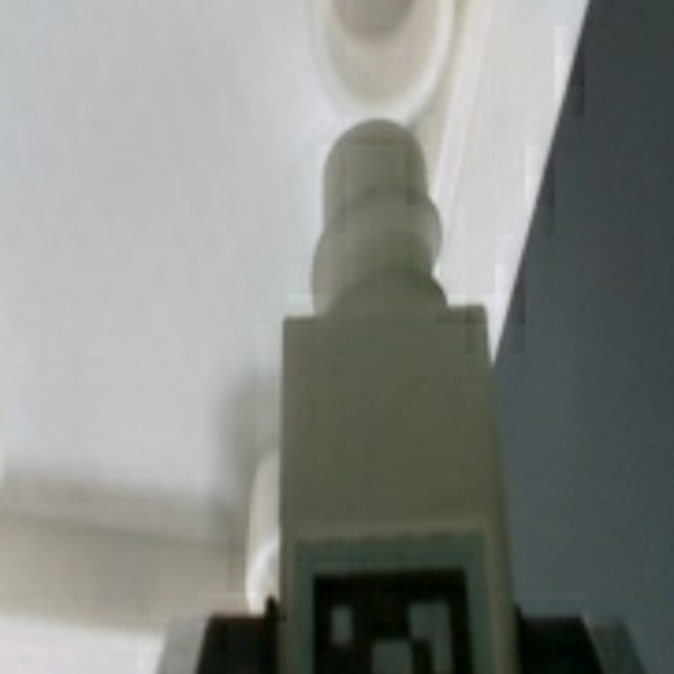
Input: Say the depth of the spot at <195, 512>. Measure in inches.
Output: That's 8.3 in.
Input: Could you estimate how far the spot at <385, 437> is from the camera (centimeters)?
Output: Maybe 8.0 cm.
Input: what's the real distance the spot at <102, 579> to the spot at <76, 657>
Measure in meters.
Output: 0.016 m
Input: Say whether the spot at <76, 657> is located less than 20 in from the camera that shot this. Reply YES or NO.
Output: YES
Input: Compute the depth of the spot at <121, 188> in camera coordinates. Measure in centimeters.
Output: It's 17.0 cm away.
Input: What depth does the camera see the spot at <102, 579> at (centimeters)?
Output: It's about 20.2 cm away.
